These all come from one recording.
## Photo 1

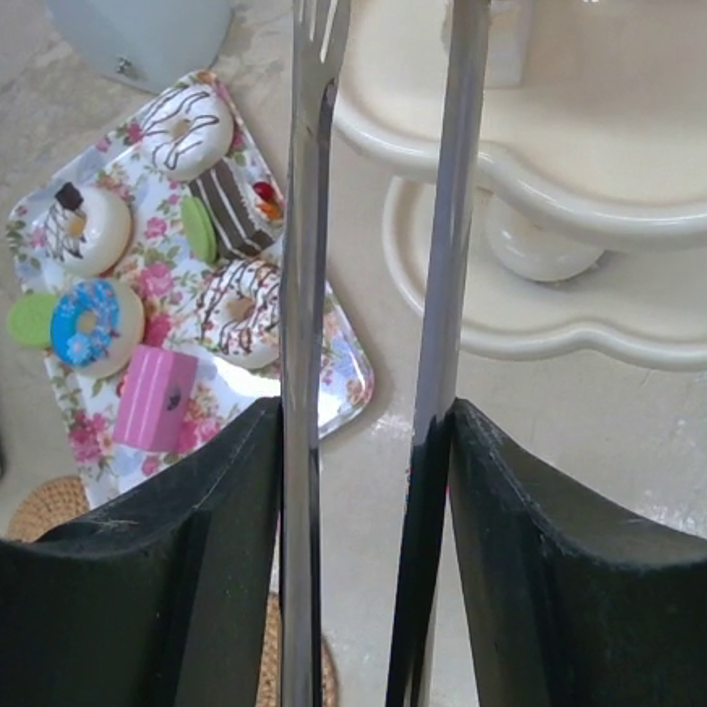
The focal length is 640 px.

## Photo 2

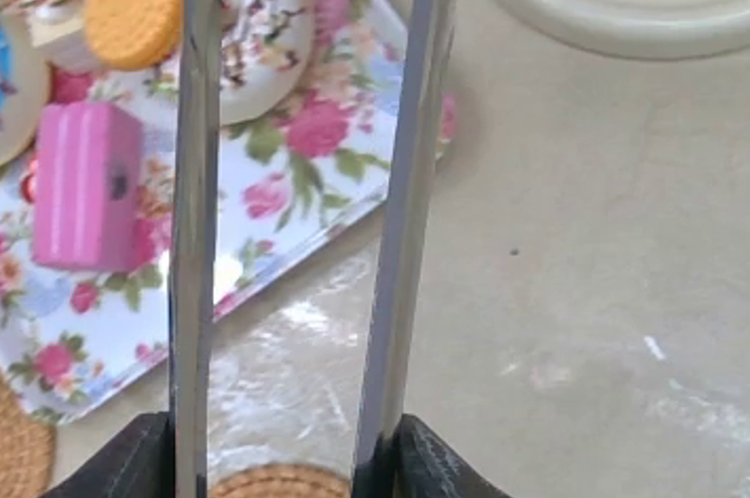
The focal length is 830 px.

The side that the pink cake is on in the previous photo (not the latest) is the left.
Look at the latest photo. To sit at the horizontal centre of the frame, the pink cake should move right.
